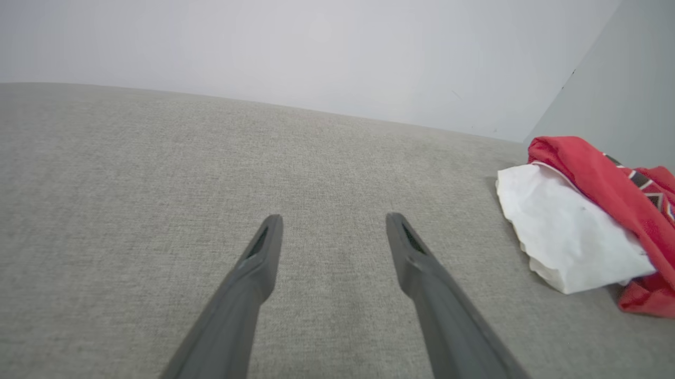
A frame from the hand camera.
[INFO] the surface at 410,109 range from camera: 53.4 cm
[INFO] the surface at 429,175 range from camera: 26.3 cm
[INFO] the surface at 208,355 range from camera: 5.5 cm
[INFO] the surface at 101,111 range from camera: 25.4 cm
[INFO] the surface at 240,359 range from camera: 6.4 cm
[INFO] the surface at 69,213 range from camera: 15.4 cm
